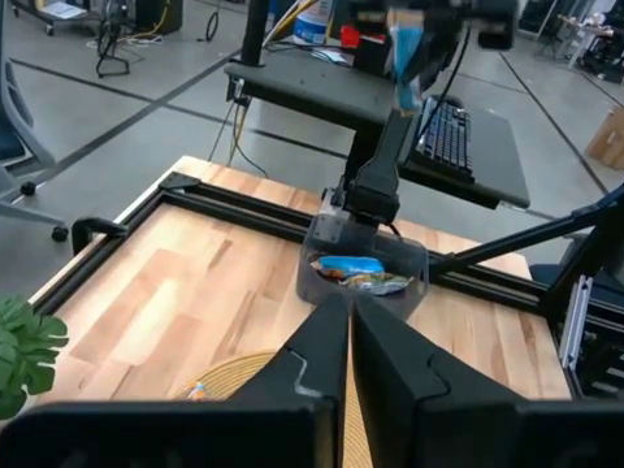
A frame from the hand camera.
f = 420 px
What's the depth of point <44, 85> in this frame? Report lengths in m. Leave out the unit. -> 2.833
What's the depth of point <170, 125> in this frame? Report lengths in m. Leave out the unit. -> 2.761
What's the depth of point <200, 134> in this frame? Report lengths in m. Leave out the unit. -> 2.751
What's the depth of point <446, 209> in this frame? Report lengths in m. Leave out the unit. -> 2.527
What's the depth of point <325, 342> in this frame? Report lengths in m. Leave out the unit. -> 0.076
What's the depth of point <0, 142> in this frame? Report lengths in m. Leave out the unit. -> 1.384
